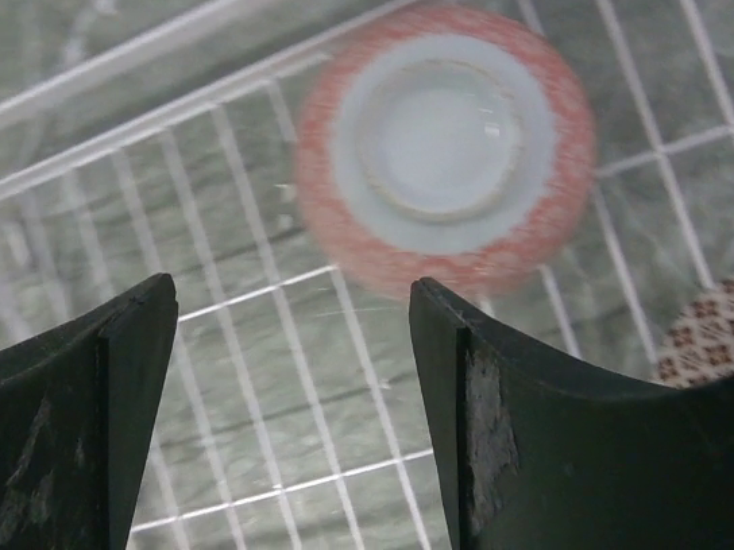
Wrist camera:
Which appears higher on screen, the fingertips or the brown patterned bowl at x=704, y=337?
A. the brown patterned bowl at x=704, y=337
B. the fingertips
B. the fingertips
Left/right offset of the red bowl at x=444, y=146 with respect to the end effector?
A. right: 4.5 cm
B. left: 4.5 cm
A. right: 4.5 cm
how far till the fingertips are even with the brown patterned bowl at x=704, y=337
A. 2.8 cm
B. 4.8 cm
A. 2.8 cm
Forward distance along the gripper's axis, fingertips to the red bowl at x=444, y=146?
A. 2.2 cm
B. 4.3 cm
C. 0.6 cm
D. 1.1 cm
B. 4.3 cm
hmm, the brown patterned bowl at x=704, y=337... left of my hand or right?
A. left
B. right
B. right
